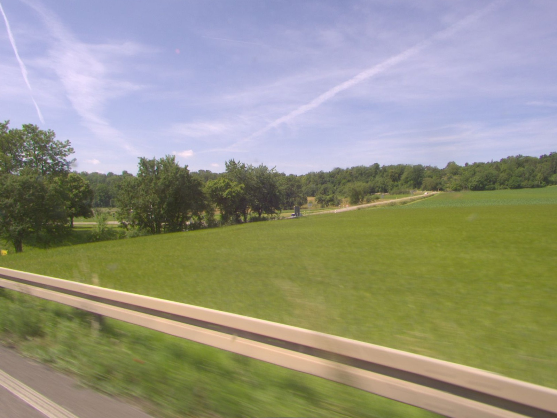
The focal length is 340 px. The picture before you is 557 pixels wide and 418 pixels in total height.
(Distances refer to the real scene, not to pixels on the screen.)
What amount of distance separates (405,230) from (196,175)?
2975 cm

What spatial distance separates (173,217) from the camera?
43619 mm

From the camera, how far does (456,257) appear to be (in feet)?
55.5

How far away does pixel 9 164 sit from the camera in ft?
157

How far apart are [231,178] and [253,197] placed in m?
4.62

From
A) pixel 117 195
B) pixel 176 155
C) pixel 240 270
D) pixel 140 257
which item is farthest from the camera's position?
pixel 176 155

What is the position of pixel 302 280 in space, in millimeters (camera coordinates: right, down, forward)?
(946, 2673, 13306)

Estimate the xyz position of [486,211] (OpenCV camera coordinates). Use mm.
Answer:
(35918, 455, 58446)

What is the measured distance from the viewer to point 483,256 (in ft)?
56.9

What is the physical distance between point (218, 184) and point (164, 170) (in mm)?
10547

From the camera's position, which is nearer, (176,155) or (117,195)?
(117,195)

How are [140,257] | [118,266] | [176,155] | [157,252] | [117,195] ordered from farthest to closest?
[176,155] > [117,195] > [157,252] > [140,257] > [118,266]

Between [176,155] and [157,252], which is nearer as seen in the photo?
[157,252]

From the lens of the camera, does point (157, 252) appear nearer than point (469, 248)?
No

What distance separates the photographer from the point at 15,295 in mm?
5908

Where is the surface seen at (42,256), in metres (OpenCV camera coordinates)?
(-16.76, 3.27, 24.55)

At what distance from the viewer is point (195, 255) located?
68.7ft

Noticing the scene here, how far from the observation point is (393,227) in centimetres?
3472

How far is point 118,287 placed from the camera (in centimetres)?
1362

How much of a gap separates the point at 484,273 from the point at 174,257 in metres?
16.0

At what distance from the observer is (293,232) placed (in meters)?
34.6

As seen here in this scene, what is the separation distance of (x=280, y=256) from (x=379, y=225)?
22023 mm

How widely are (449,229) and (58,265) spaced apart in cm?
2968
